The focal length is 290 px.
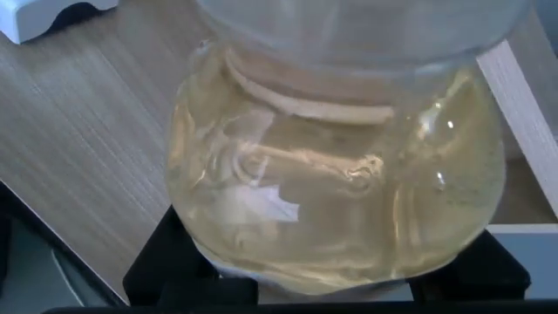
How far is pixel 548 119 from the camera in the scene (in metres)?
0.261

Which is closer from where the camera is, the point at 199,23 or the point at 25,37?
the point at 25,37

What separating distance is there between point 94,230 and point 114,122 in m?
0.108

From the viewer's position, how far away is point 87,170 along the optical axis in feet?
0.874

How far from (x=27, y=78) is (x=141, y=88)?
9.6 centimetres

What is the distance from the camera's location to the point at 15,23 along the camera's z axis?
0.220 meters

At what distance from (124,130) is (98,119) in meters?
0.025

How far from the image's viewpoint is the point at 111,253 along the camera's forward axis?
261 millimetres

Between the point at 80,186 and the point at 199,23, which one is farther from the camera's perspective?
the point at 199,23

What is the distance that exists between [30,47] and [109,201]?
16.2 cm

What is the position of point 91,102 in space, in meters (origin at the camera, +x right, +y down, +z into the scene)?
(-0.185, -0.052, 0.283)

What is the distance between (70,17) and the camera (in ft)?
0.941

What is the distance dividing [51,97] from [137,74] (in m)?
0.085

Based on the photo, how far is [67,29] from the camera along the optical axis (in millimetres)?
287

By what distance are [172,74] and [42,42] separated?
4.81 inches

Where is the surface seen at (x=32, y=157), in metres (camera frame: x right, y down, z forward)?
(-0.211, 0.002, 0.245)

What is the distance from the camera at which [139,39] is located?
0.330 meters

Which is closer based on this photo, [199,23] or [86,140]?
[86,140]

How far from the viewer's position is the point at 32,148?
24.7 cm

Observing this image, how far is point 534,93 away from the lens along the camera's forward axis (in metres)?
0.255

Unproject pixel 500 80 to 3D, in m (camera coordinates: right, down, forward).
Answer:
(0.208, -0.068, 0.261)
